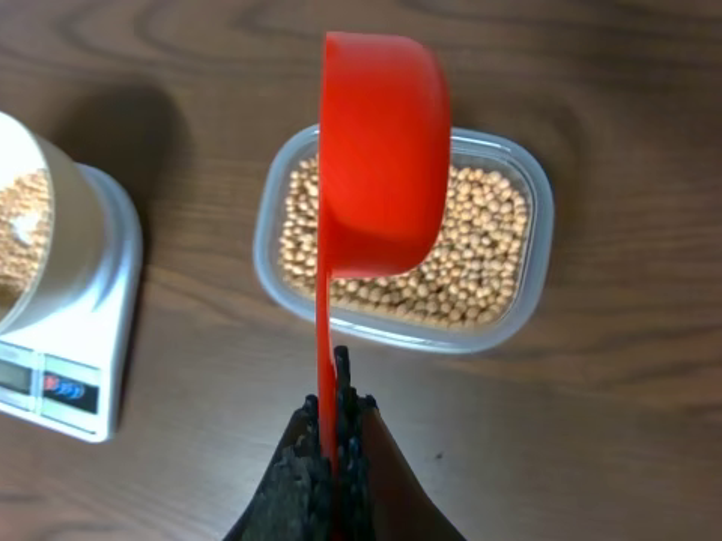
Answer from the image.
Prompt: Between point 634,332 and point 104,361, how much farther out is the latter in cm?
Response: 6.9

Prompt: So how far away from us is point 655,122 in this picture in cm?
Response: 31.2

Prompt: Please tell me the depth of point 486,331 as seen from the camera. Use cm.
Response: 25.9

